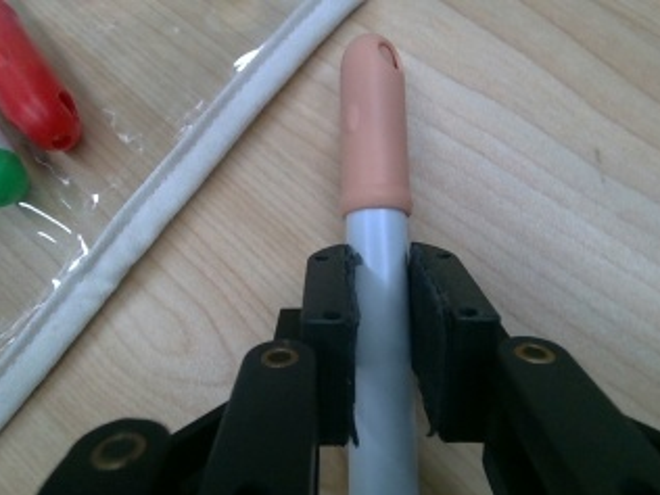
1. Could you figure out which of the red-capped marker and the peach cap is farther away?
the red-capped marker
2. What's the spatial distance between the red-capped marker near x=11, y=72 and the peach cap near x=374, y=115 in centimetres?
9.5 cm
3. width of the peach cap in centimetres?
1.3 cm
